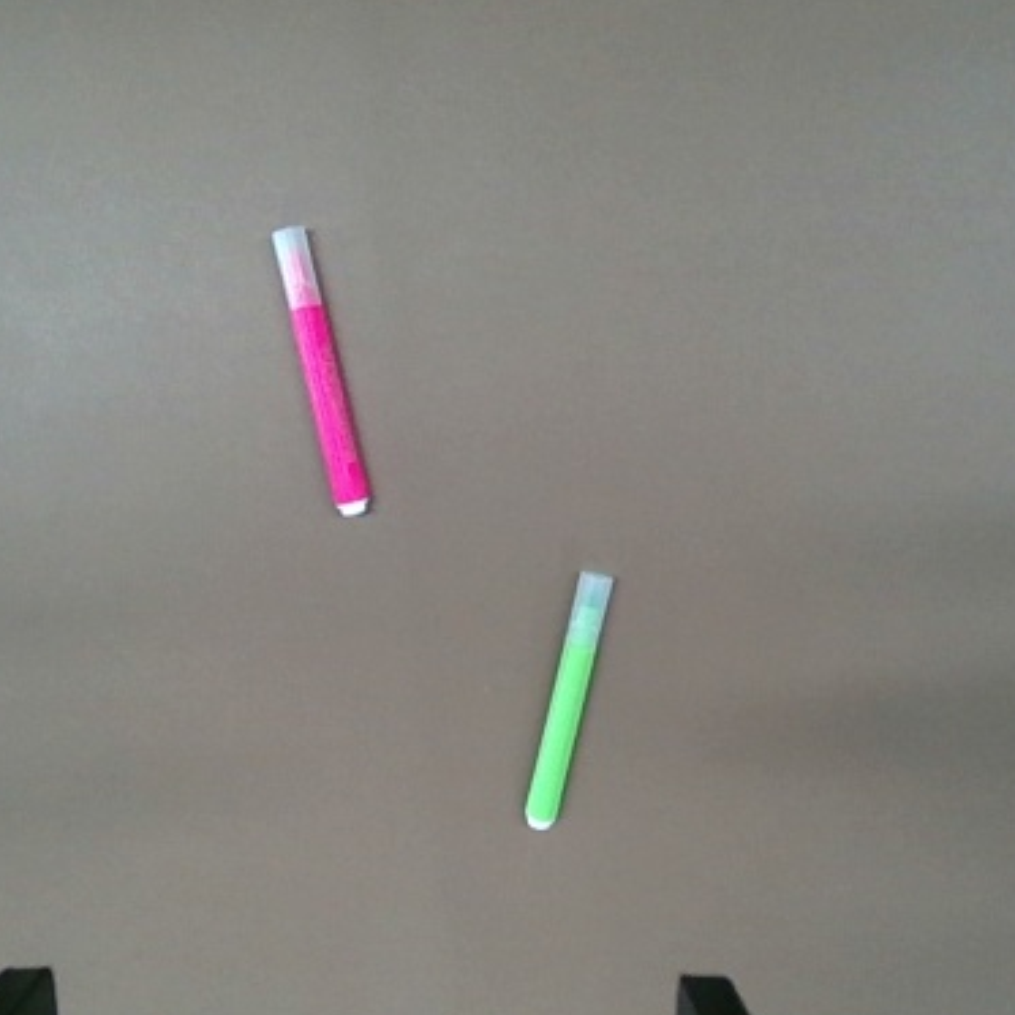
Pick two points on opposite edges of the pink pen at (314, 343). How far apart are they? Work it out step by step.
Physical size ≈ 13.3 cm
Edge pixels: (286, 230), (357, 516)
Size in pixels = √((357 - 286)² + (516 - 230)²) = 295 px
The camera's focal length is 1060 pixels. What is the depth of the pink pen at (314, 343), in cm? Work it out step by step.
Distance from the camera = focal length × physical size / size in pixels = 1060 × 13.3 / 295 = 47.8 cm
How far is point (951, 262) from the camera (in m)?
0.451
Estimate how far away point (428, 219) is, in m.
0.474
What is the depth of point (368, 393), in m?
0.496
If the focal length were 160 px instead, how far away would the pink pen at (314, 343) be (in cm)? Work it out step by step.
Distance from the camera = focal length × physical size / size in pixels = 160 × 13.3 / 295 = 7.2 cm
